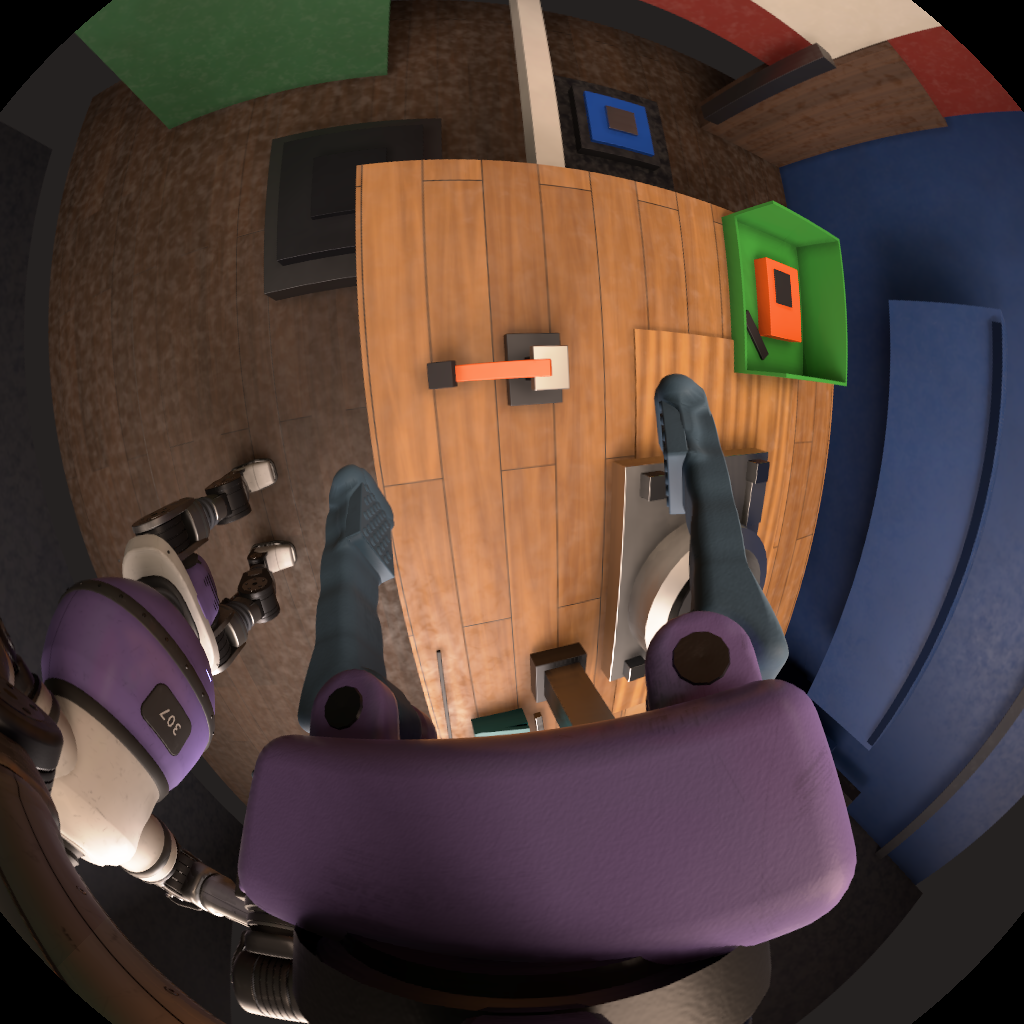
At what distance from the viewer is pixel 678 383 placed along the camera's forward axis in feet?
0.349

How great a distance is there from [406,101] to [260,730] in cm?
309.0

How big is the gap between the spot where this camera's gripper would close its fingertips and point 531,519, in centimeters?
65.0

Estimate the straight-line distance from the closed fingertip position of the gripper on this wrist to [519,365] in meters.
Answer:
0.496

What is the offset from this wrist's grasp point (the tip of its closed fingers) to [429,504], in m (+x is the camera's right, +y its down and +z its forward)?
(-0.153, 0.008, 0.583)

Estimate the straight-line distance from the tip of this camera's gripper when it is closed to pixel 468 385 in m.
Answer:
0.573

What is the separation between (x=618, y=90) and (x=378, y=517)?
2060 millimetres

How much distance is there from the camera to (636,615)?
797 millimetres

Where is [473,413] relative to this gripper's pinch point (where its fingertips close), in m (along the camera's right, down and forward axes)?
(-0.069, -0.155, 0.550)

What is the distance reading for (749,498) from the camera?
829 mm

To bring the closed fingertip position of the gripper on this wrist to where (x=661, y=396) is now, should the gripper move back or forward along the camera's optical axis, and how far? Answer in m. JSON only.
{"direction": "back", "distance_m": 0.024}

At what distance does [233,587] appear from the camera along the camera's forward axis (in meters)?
1.363

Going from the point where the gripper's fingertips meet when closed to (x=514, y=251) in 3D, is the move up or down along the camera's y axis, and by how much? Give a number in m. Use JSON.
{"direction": "up", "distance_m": 0.450}

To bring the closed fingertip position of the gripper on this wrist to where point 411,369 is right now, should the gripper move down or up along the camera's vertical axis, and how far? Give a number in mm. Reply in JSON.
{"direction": "up", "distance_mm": 224}

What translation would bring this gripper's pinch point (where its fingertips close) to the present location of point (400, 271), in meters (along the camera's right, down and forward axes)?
(-0.191, -0.391, 0.432)

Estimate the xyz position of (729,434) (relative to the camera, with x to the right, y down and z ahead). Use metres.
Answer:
(0.530, -0.189, 0.841)

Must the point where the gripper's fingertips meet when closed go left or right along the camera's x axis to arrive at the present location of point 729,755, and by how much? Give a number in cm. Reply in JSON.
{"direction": "right", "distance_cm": 2.4}

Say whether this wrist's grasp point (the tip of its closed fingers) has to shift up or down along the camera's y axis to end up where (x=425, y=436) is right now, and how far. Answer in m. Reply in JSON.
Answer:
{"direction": "up", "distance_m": 0.112}

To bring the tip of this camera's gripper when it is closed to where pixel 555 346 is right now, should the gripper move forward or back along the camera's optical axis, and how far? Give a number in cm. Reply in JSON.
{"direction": "forward", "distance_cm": 44.4}

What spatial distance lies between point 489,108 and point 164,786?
2227 mm
